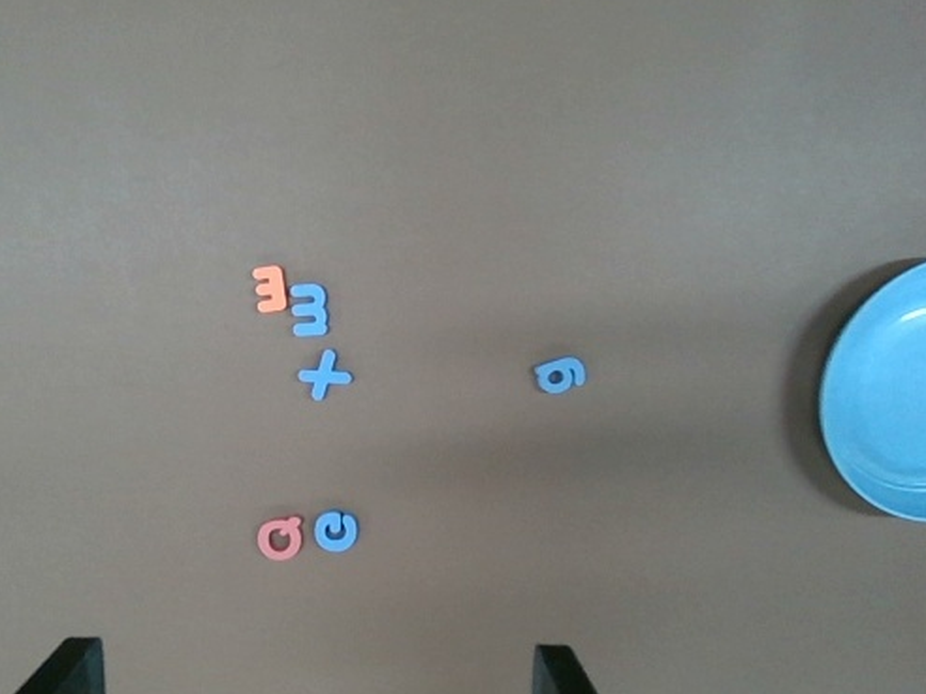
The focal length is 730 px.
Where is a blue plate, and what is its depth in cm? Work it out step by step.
Position in the image: (893, 373)
Edge pixels: (891, 281), (891, 512)
Apparent span = 512 − 281 = 231 px
Actual span ≈ 17.2 cm
Depth = focal length × actual span ÷ apparent span = 730 × 17.2 ÷ 231 = 54.4 cm
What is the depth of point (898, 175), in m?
0.521
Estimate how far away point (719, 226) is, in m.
0.526
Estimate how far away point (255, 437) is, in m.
0.550
